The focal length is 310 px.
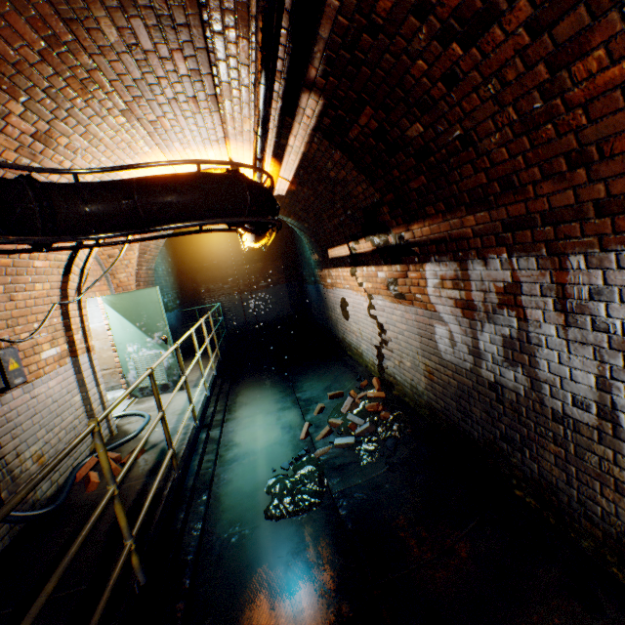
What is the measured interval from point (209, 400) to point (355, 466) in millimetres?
4105

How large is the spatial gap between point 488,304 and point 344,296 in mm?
4381

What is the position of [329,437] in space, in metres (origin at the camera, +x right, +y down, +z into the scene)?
(0.29, 2.10, 5.26)

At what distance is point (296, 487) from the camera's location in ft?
14.3

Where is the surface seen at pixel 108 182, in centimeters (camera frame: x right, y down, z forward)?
(-170, -109, 261)

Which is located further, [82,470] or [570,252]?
[82,470]

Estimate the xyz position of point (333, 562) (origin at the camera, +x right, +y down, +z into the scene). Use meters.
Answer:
(0.22, 2.58, 3.22)

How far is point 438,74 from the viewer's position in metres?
1.94

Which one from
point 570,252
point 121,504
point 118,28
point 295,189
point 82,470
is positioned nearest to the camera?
point 570,252

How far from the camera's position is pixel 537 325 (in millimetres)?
2205

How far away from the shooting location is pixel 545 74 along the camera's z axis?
4.97 ft

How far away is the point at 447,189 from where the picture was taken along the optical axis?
2588 mm

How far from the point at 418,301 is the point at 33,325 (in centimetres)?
458

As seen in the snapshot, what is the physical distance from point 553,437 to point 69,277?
18.4 feet

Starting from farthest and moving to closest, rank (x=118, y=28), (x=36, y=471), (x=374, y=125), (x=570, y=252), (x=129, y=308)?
(x=129, y=308) > (x=36, y=471) > (x=374, y=125) > (x=118, y=28) > (x=570, y=252)

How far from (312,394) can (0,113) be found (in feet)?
20.5

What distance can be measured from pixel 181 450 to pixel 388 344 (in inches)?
129

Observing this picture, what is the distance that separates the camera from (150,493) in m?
2.83

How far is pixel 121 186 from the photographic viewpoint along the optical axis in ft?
8.47

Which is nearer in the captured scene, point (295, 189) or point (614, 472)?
point (614, 472)

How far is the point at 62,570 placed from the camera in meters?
1.63

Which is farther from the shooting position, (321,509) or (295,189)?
(295,189)

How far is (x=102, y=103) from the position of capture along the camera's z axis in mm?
2865
